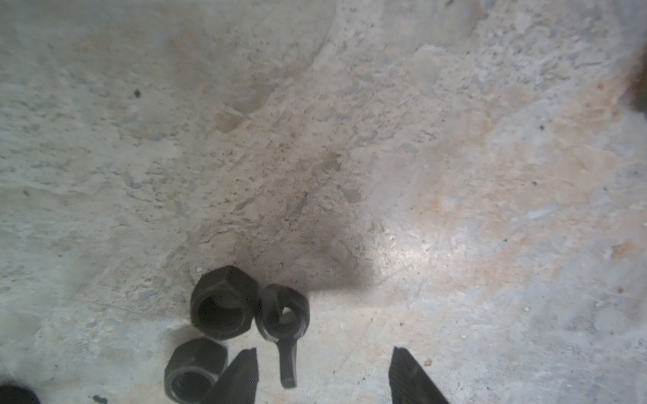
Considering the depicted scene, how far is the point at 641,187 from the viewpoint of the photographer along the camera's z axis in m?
0.10

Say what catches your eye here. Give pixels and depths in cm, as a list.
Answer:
- black wing nut [283,317]: 10.7 cm
- hex nut [223,308]: 10.3 cm

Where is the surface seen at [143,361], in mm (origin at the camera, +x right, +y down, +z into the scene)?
(-73, 61, 115)

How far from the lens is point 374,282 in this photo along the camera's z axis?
10.9 cm

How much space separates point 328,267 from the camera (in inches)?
4.16

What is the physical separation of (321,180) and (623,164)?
109 mm

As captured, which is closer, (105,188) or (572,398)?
(105,188)

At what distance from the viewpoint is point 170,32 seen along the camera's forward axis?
3.13 inches

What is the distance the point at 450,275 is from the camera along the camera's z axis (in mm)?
110

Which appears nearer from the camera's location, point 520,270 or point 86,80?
point 86,80

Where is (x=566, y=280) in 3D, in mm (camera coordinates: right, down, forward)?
(99, 30, 114)

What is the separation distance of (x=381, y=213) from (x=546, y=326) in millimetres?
92

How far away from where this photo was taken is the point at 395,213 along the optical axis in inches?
3.95

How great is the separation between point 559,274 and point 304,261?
10.3 centimetres

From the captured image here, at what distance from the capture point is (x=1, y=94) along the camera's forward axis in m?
0.08

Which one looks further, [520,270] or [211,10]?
[520,270]

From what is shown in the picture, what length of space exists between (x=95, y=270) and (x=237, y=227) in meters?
0.05

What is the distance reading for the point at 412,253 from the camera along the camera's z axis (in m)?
0.11
